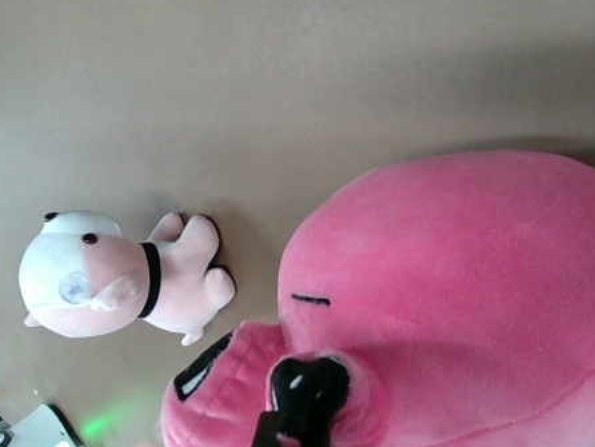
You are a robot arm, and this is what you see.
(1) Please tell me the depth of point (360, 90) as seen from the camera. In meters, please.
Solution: That's 0.362 metres.
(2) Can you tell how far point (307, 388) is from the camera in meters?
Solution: Looks like 0.150 metres.
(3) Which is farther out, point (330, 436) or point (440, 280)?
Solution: Point (440, 280) is further away.
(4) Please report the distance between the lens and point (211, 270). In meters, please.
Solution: 0.520 metres or so.
